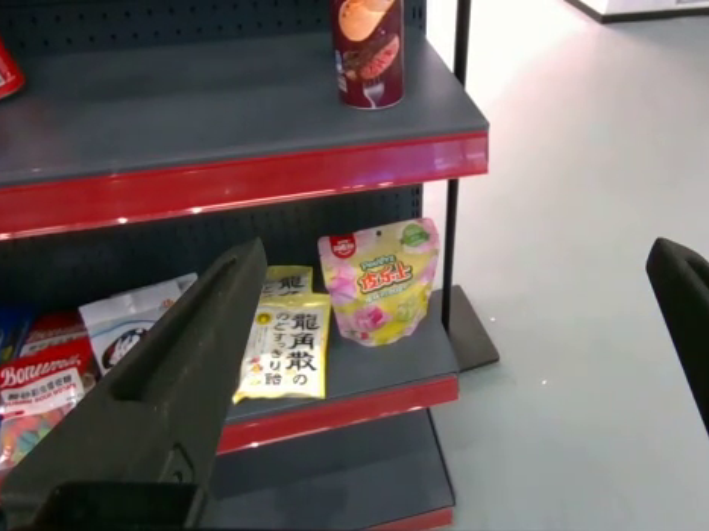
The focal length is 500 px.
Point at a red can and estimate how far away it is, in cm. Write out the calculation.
Pixel: (378, 40)
Opposite edges: (336, 54), (403, 54)
Apparent span = 403 - 336 = 67 px
True span ≈ 6.3 cm
Depth = focal length × true span / apparent span = 500 × 6.3 / 67 = 47.0 cm
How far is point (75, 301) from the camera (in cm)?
86.2
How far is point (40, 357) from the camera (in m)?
0.737
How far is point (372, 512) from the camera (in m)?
1.070
